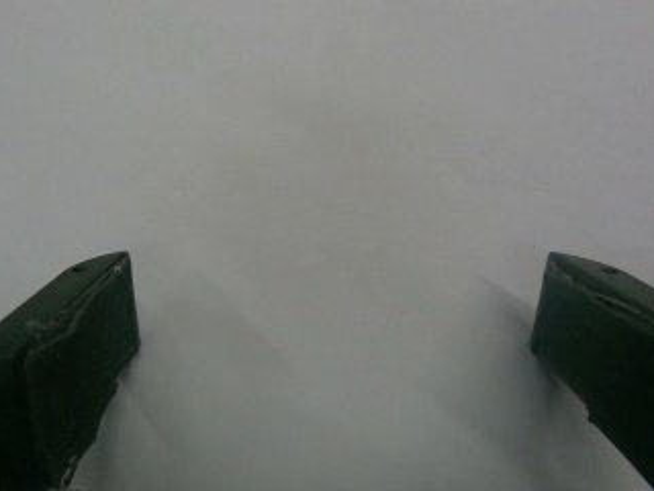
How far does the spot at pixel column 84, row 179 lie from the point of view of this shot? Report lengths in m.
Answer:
0.125
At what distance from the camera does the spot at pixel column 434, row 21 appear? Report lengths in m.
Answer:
0.153
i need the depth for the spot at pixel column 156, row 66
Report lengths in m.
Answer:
0.144
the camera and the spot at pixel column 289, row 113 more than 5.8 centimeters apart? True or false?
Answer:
True
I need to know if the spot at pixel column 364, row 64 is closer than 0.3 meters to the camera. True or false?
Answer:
True
